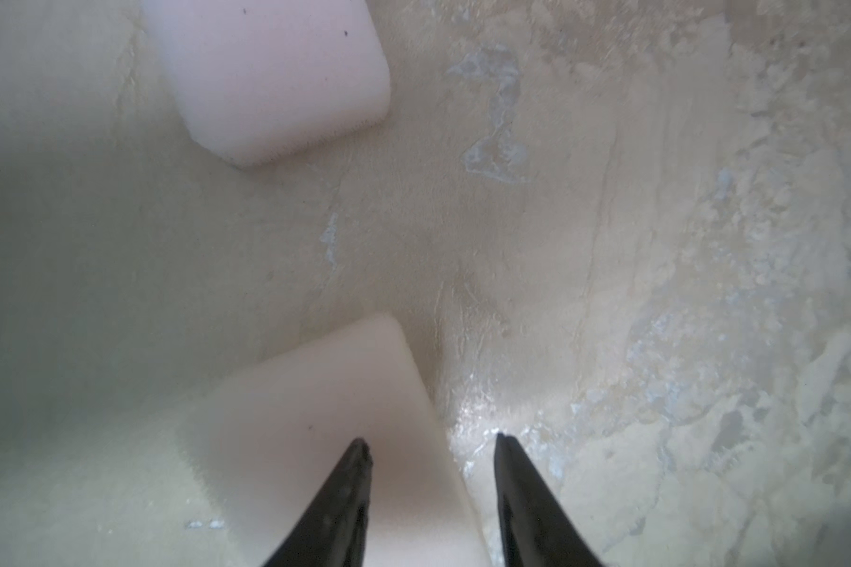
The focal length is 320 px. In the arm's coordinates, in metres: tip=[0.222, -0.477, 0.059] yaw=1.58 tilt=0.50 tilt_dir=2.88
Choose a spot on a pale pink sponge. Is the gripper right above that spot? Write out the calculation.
Pale pink sponge: at (278, 75)
Spot straight below the gripper: (424, 408)
Error right in the picture ≈ -0.048 m
Error up in the picture ≈ 0.108 m
Picture right, in the arm's axes = (cos(yaw), sin(yaw)) = (cos(1.58), sin(1.58)) = (-0.009, 1.000)
Picture up, in the arm's axes = (-sin(yaw), cos(yaw)) = (-1.000, -0.009)
Move = error right * picture right + error up * picture up = -0.048 * (-0.009, 1.000) + 0.108 * (-1.000, -0.009) = (-0.108, -0.049) m
Target = tip + move = (0.222, -0.477) + (-0.108, -0.049) = (0.114, -0.526) m
Length of the move = sqrt((-0.108)^2 + (-0.049)^2) = 0.119 m
Lined up (within 0.02 m)? 0.119 >= 0.02, so no
